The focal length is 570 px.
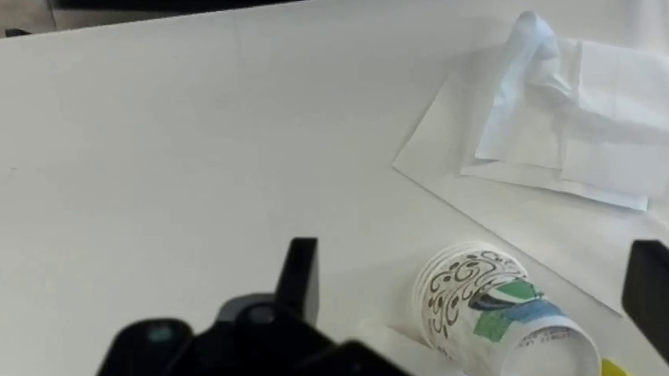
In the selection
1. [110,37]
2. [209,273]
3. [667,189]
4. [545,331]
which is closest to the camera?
[545,331]

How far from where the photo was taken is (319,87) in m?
0.40

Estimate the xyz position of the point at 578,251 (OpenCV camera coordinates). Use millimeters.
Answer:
(190, 49, 437)

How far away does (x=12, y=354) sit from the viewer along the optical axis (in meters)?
0.40

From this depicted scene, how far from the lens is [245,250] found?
410mm

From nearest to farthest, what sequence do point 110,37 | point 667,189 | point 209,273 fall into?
point 110,37 → point 209,273 → point 667,189

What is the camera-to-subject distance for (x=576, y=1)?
1.359ft

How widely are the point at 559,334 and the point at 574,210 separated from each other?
153 millimetres

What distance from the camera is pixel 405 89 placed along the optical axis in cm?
40.8

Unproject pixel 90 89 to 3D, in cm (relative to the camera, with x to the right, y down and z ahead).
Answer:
(-16.0, -6.5, 38.6)

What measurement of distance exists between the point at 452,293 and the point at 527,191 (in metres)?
0.11

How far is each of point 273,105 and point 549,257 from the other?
0.24m

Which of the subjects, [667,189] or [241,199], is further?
[667,189]

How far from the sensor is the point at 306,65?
399 millimetres

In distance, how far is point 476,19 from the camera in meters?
0.41

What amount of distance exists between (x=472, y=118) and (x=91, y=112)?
26.2cm

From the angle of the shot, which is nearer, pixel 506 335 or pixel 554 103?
pixel 506 335

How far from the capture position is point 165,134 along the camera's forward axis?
39.5 centimetres

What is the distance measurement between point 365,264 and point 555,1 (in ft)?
0.78

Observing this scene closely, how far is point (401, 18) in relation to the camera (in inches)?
15.82

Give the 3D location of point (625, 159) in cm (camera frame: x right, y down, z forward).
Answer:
(22.0, -2.1, 42.3)

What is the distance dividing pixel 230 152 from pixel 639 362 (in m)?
0.36

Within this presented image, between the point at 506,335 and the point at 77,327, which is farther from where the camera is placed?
the point at 77,327
